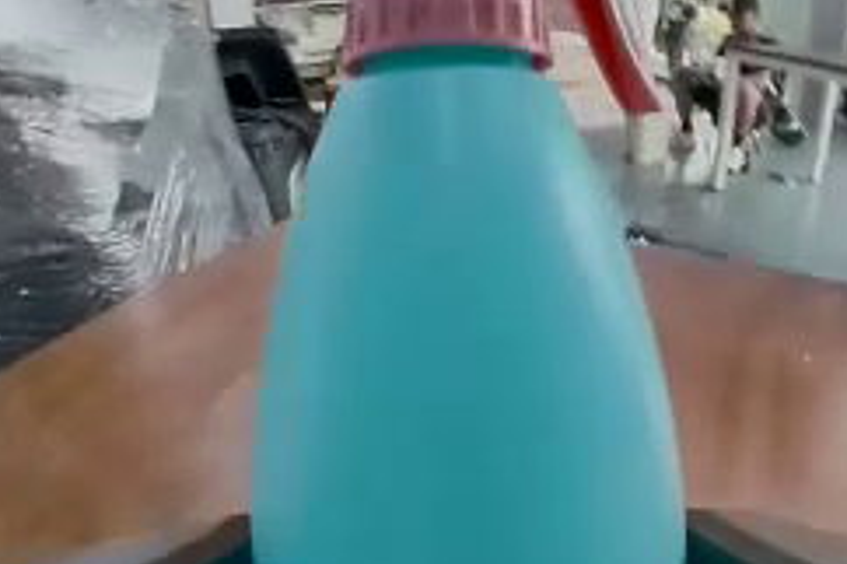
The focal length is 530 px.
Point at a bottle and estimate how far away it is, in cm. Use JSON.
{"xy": [463, 474], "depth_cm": 5.3}
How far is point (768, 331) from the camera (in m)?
0.319
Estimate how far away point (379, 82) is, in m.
0.062
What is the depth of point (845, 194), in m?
2.576
